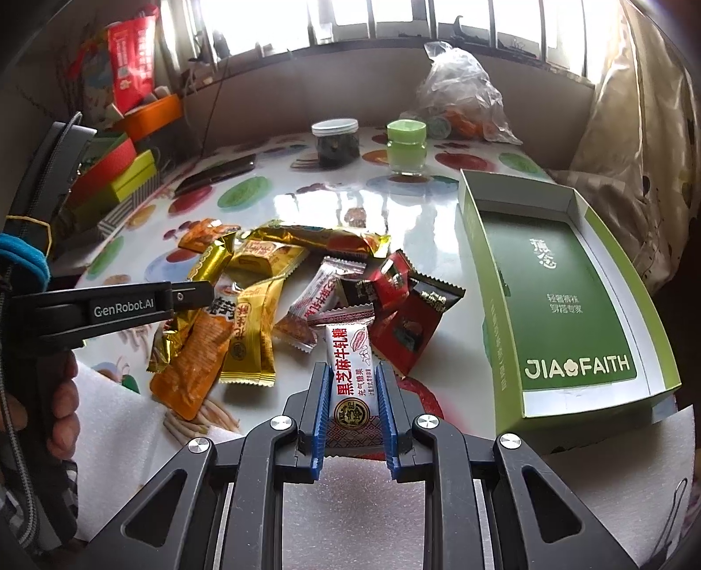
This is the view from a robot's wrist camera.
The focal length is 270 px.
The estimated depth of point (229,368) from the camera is 6.0 inches.
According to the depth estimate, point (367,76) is 19.2 inches from the camera.
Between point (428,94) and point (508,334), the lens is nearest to point (508,334).
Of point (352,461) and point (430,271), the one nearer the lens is point (352,461).
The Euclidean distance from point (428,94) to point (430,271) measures 16.0 inches.
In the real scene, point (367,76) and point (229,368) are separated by 25.1 inches, point to point.
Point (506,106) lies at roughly 18.2 inches from the camera.
